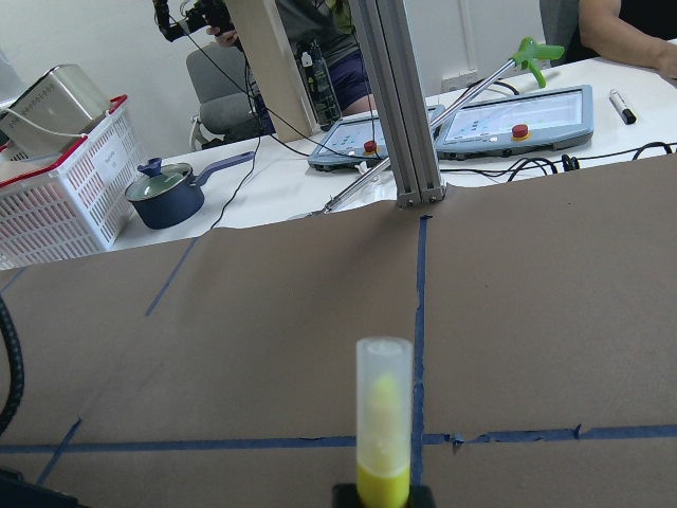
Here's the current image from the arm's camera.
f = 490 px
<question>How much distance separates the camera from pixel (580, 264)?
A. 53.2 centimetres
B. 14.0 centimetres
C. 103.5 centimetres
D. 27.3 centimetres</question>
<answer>A</answer>
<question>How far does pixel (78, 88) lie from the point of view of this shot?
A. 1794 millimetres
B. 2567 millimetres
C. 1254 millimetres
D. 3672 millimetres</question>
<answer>C</answer>
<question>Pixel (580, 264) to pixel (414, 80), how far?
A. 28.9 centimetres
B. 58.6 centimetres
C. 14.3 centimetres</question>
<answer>A</answer>
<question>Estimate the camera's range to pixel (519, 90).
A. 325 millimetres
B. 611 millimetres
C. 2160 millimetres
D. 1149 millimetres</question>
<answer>D</answer>
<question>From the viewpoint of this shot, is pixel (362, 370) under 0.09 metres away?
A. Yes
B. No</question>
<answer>B</answer>
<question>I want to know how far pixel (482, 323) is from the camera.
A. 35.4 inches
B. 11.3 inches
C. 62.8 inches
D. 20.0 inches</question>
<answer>D</answer>
